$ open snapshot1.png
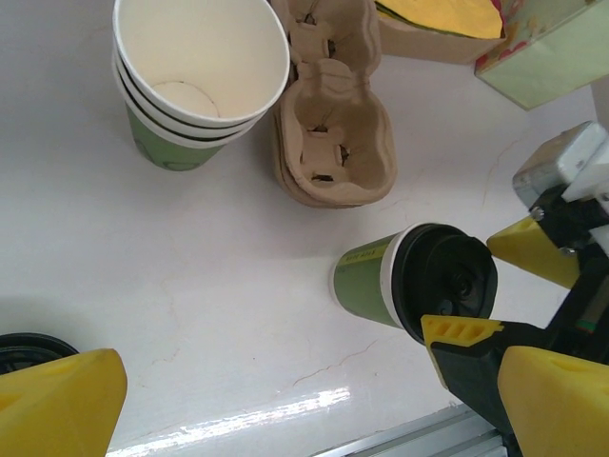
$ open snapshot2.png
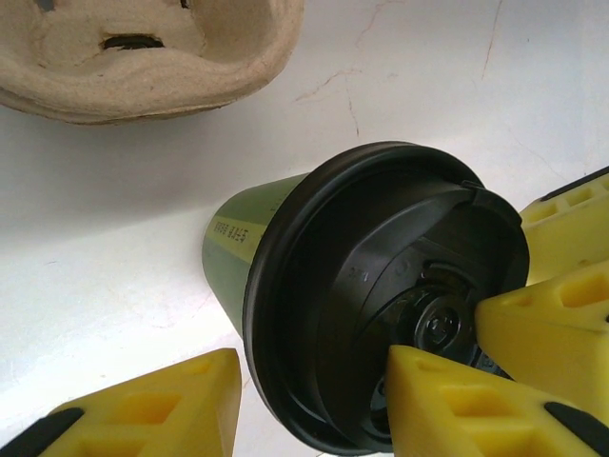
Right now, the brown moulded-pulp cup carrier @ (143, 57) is 0.10 m from the gripper tips.
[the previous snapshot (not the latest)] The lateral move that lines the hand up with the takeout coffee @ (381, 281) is 0.05 m right.
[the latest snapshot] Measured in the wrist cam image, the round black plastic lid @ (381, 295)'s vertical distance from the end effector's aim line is 0.02 m up.
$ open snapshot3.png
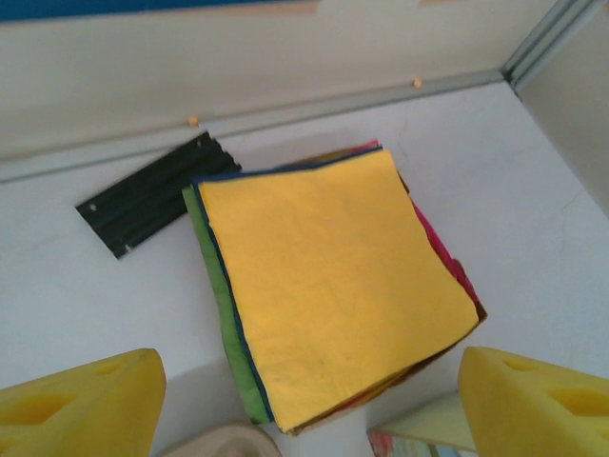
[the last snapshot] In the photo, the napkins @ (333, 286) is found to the right of the gripper.
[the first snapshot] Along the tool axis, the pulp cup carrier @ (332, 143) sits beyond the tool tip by 0.28 m.
